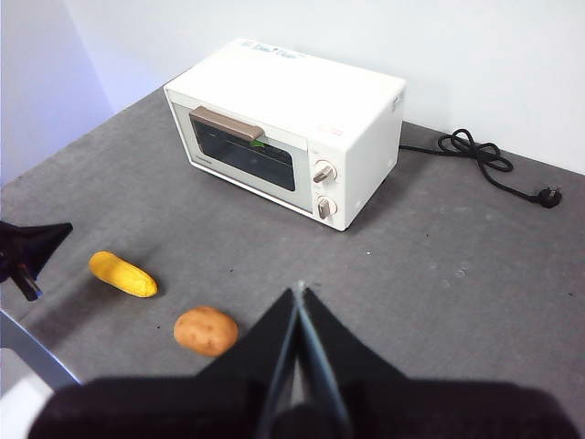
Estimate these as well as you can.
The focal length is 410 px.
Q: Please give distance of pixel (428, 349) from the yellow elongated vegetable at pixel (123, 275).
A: approx 47.0 centimetres
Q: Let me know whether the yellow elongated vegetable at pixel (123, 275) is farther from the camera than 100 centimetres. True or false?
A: False
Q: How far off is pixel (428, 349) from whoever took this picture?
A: Around 57.6 centimetres.
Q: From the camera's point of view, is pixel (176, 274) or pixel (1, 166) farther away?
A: Pixel (1, 166) is farther.
